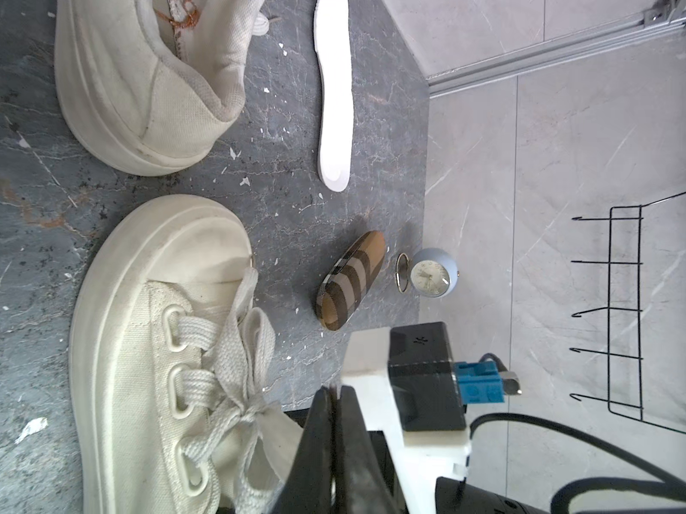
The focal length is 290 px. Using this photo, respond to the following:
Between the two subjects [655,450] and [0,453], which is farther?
[655,450]

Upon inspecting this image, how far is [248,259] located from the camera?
198 millimetres

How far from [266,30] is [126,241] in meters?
0.228

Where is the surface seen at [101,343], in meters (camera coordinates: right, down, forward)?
(-0.119, 0.040, 0.140)

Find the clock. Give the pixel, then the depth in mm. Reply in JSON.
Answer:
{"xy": [432, 272], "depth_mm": 529}

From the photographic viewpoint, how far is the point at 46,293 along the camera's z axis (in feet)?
0.502

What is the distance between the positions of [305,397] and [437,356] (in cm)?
27.0

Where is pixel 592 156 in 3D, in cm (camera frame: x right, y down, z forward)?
(48.4, -18.4, 56.7)

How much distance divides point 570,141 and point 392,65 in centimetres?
39.3

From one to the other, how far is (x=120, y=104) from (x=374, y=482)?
7.13 inches

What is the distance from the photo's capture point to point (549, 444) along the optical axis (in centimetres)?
57.8

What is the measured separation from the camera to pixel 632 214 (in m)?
0.529

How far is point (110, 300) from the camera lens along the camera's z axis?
5.67 inches

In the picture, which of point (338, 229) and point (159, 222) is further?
point (338, 229)

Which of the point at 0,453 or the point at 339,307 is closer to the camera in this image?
the point at 0,453

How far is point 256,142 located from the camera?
0.869 feet

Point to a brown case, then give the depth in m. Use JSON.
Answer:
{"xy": [352, 281], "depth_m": 0.349}

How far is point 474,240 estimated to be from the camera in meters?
0.677

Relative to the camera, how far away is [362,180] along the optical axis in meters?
0.430

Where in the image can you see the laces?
(236, 355)
